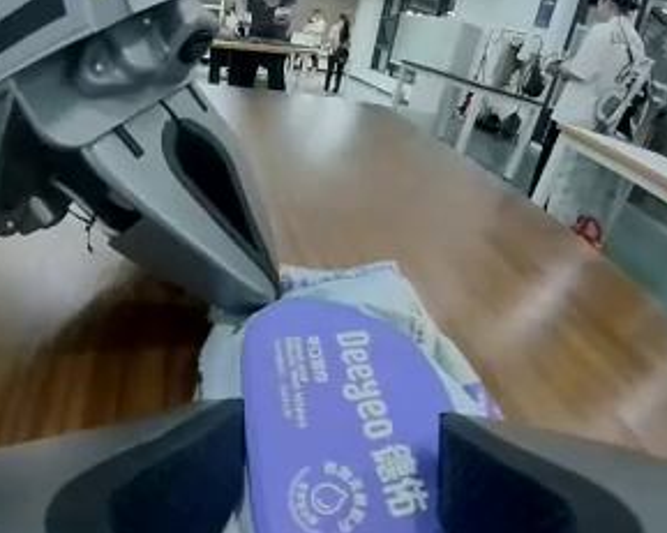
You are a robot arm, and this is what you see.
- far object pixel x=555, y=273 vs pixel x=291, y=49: pixel x=291, y=49
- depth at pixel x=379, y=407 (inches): 4.2
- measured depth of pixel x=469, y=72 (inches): 197.0
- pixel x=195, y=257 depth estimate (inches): 5.4
